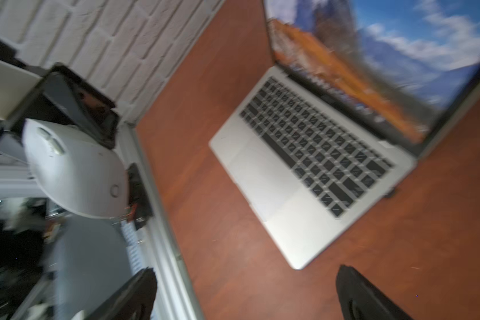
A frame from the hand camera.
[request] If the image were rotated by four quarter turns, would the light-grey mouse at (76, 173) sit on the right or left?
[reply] left
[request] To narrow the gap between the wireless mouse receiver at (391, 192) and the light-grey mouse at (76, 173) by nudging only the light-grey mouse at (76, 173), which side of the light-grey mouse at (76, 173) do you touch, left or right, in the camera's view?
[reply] left
